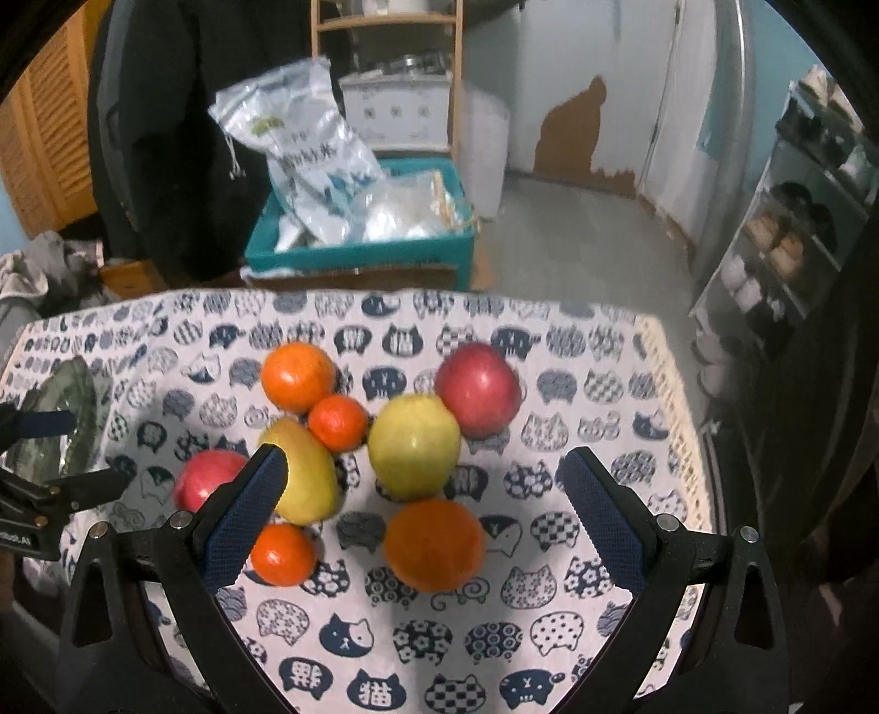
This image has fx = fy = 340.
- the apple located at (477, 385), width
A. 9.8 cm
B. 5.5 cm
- B. 5.5 cm
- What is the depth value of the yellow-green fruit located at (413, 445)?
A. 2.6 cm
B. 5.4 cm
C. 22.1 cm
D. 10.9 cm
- C. 22.1 cm
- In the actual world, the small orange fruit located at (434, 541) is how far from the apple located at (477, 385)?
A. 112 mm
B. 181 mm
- A. 112 mm
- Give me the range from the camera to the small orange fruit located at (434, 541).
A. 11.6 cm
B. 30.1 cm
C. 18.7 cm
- C. 18.7 cm
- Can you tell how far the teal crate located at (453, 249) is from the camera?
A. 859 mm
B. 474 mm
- B. 474 mm
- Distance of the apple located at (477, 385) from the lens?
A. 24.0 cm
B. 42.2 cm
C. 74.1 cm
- A. 24.0 cm
